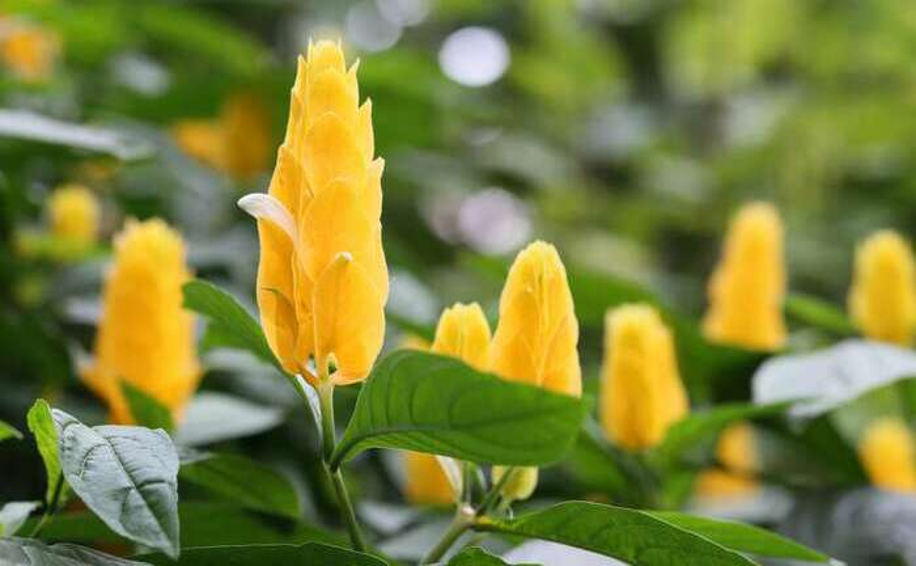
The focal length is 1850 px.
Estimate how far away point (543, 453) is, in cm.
49.1
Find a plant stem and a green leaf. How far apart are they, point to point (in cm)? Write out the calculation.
Plant stem: pixel (336, 473), depth: about 52.1 cm
Green leaf: pixel (459, 413), depth: about 48.8 cm
Gap across the image: about 4.0 cm
Depth gap = 52.1 - 48.8 = 3.3 cm
Total distance = sqrt(gap across the image^2 + depth gap^2) = sqrt(4.0^2 + 3.3^2) = 5.2 cm
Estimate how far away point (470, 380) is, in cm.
47.8
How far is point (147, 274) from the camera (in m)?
0.68
